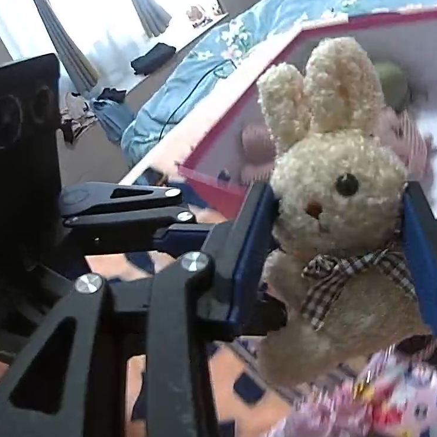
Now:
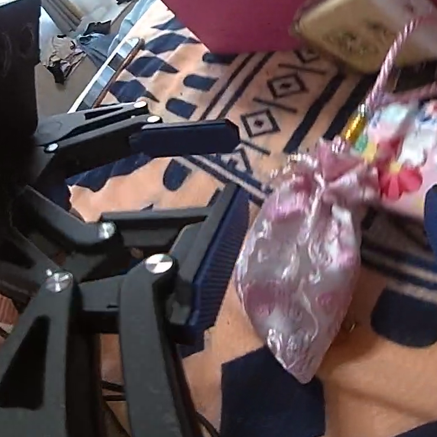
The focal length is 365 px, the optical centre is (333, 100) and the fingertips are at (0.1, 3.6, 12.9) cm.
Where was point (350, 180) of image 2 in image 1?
[354, 422]
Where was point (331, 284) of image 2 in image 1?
out of view
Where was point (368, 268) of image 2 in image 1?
out of view
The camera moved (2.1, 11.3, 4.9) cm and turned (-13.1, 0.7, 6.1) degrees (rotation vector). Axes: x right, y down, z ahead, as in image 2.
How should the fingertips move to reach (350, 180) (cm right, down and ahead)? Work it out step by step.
In image 1: (354, 422)
Lens distortion: too large to triangulate
Estimated depth ~ 13.4 cm
Right of the camera = (x - centre x) * depth / focal length = (350 - 333) * 13.4 / 365 = 0.6 cm
Down from the camera = (y - centre y) * depth / focal length = (180 - 100) * 13.4 / 365 = 2.9 cm
From the fingertips = (right, down, depth) - fingertips = (0.6, 2.9, 13.4) - (0.1, 3.6, 12.9) = (0.5, -0.7, 0.5) cm
If I closed now, would that point be between the fingertips? maybe
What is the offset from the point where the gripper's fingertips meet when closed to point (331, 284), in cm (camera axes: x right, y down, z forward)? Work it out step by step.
In image 1: out of view, so can't triangulate
Estimated depth ~ 11.9 cm
Right of the camera ~ -0.1 cm
Down from the camera ~ 6.6 cm
From the fingertips = (right, down, depth) - fingertips = (-0.1, 6.6, 11.9) - (0.1, 3.6, 12.9) = (-0.2, 3.0, -1.0) cm
If I closed now, would that point be between the fingertips? no
